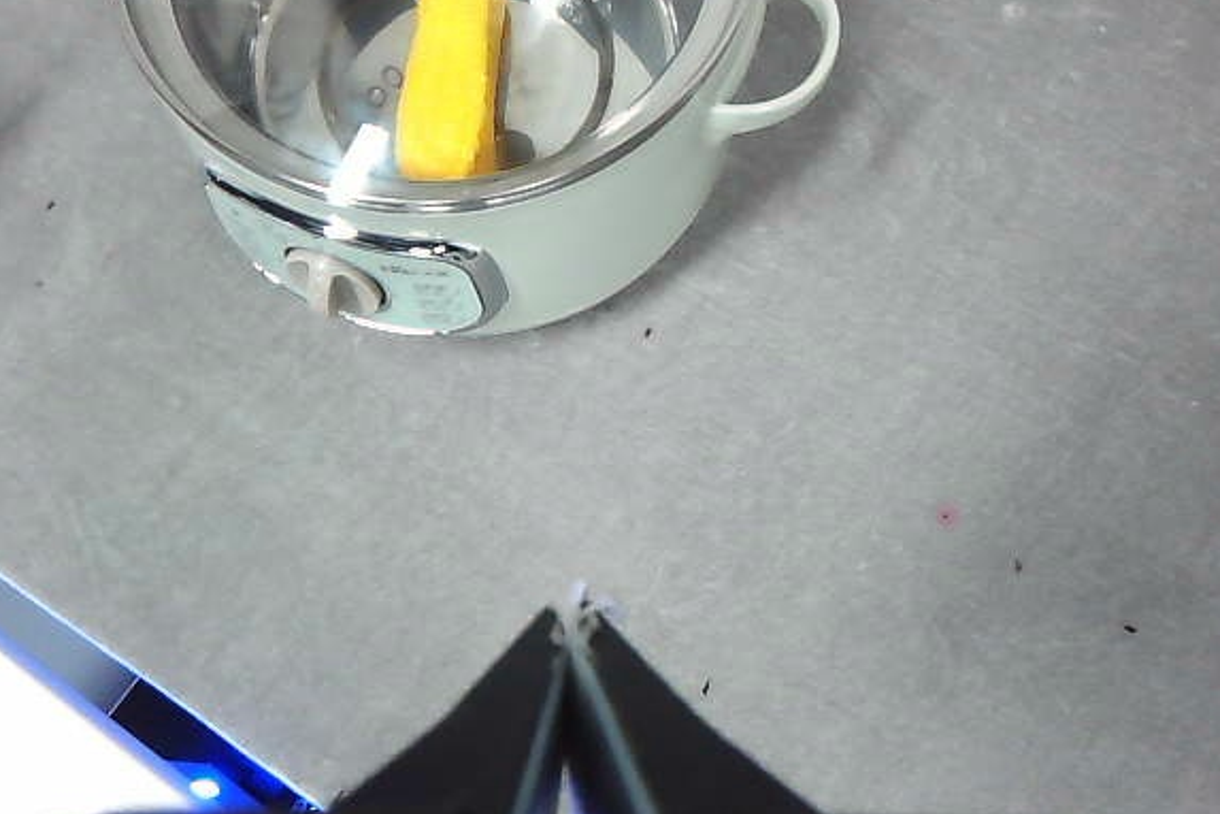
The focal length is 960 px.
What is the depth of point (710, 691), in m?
0.414
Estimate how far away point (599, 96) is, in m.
0.453
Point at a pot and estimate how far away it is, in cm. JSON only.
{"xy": [271, 41], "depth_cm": 43.2}
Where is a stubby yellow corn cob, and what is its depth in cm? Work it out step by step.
Location: (446, 116)
Edges: (409, 55), (498, 60)
Size in pixels = √((498 - 409)² + (60 - 55)²) = 89 px
Actual size ≈ 3.6 cm
Distance = focal length · actual size / size in pixels = 960 · 3.6 / 89 = 38.8 cm
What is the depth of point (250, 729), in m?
0.412
